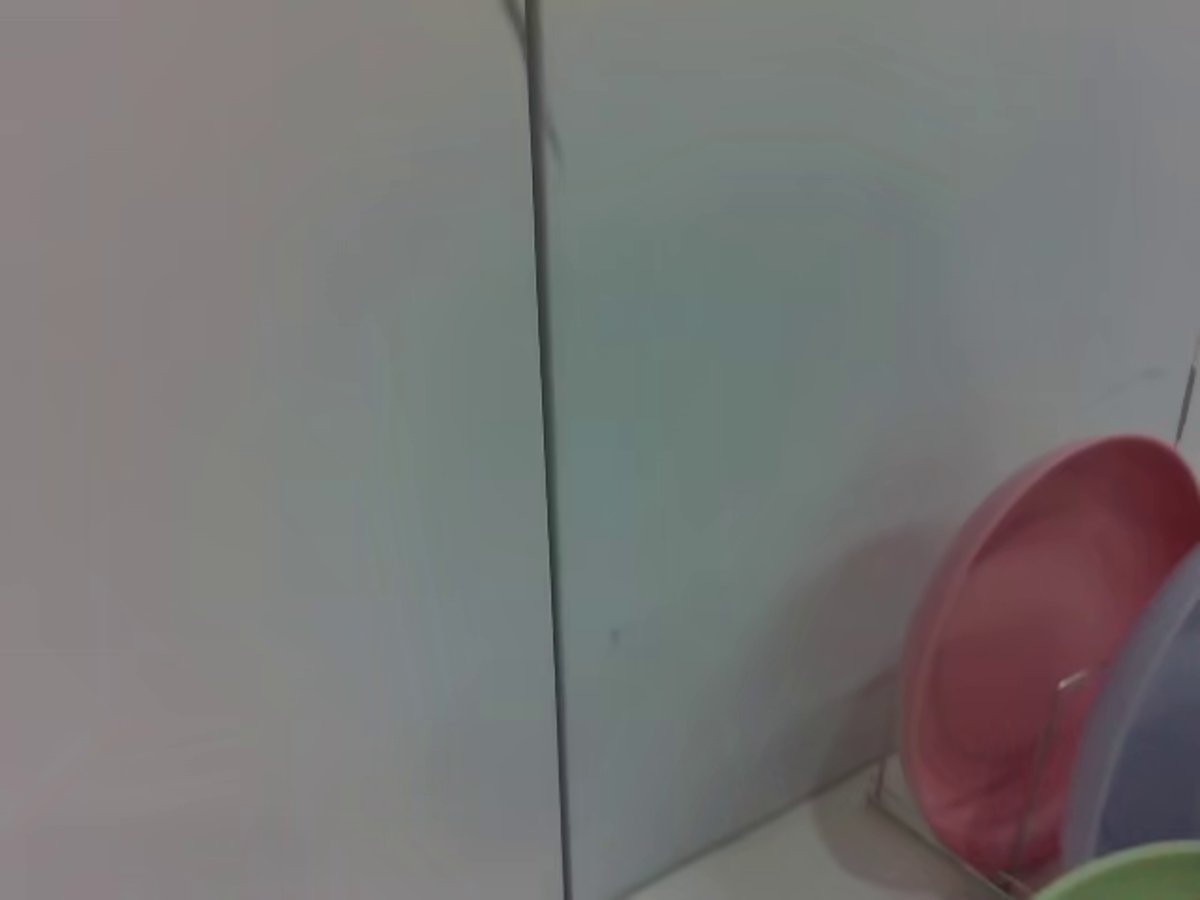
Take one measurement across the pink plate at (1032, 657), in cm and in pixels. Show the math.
Physical size ~ 18.1 cm
Edges: (940, 839), (1121, 435)
Size in pixels = sqrt((1121 - 940)**2 + (839 - 435)**2) = 443 px
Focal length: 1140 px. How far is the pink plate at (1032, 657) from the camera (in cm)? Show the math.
Distance from the camera = focal length * physical size / size in pixels = 1140 * 18.1 / 443 = 46.6 cm
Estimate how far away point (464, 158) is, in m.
0.339
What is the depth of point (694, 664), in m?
0.472
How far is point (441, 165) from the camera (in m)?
0.336
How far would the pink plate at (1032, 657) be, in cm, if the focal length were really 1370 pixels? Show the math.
Distance from the camera = focal length * physical size / size in pixels = 1370 * 18.1 / 443 = 56.0 cm
